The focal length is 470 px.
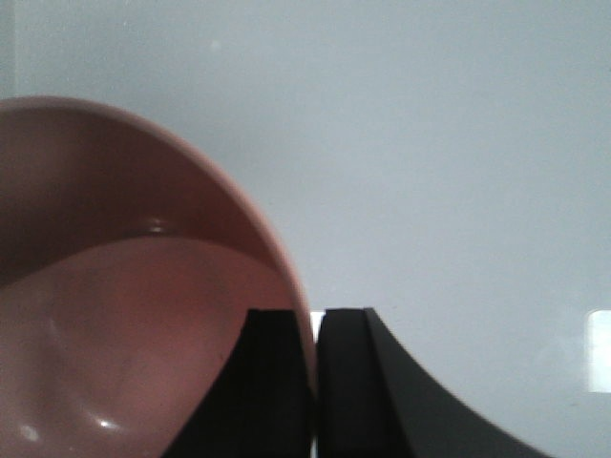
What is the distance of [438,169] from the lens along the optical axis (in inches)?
12.54

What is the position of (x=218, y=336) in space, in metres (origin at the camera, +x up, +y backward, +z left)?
(-0.043, -0.170, 0.030)

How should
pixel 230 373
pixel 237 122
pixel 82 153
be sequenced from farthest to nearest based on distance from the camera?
1. pixel 237 122
2. pixel 82 153
3. pixel 230 373

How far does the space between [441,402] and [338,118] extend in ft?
0.819

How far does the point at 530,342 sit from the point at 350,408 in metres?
0.291

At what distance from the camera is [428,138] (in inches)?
12.51

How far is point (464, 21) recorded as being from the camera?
0.323 meters

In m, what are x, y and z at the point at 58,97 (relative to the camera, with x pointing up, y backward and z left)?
(0.071, -0.280, 0.144)

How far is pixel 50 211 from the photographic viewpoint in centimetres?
15.5

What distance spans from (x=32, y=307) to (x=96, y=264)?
0.99 inches

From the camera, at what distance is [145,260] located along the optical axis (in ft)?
0.560

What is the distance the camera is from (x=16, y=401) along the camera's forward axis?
155 mm

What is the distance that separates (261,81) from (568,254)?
0.242 meters

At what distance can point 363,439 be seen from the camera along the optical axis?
75 millimetres

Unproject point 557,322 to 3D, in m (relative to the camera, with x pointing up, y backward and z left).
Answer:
(-0.072, -0.329, -0.176)

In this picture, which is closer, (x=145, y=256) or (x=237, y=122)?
(x=145, y=256)

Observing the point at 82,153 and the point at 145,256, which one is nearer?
the point at 82,153

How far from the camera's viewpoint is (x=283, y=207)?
0.991 feet

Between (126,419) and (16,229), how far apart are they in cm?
7.4

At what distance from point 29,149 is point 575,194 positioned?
33.3 centimetres

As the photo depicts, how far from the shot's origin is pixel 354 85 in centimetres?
31.1

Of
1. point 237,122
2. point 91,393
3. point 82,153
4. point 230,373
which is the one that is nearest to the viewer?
point 230,373

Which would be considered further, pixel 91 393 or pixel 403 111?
pixel 403 111
